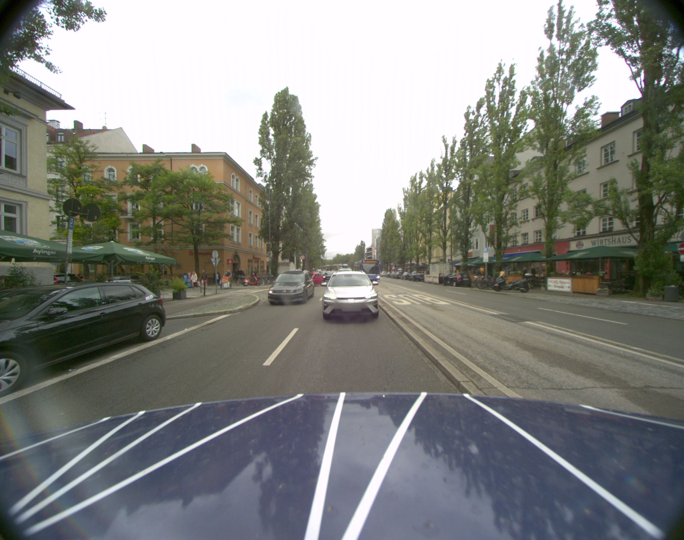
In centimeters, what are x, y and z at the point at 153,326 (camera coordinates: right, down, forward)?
(-455, 129, 575)

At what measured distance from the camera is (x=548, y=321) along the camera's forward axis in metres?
7.73

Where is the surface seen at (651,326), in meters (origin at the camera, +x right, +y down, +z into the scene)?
(9.37, 1.62, 7.29)

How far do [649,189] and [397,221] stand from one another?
65537mm

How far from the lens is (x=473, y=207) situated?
26.6 meters

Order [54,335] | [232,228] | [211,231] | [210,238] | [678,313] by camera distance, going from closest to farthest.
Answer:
[54,335] → [678,313] → [211,231] → [210,238] → [232,228]

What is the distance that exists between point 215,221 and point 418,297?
2856cm

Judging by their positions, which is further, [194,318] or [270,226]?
[270,226]

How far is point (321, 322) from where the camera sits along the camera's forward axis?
8008mm

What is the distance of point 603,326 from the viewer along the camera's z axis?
7052 millimetres

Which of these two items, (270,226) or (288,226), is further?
(288,226)

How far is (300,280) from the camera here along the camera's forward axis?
13133 mm

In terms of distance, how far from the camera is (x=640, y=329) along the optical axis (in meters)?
6.83

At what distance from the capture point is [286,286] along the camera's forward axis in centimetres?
1160

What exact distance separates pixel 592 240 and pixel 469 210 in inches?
422

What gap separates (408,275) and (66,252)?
4052 centimetres

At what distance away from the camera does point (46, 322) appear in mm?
3667

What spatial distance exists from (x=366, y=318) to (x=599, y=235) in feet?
84.1

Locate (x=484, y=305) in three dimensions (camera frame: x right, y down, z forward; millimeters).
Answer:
(6737, 1550, 11482)

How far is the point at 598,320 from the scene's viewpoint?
26.3 ft

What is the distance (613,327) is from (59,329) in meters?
12.8

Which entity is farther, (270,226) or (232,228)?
(232,228)

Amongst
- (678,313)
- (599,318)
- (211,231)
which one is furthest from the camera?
(211,231)
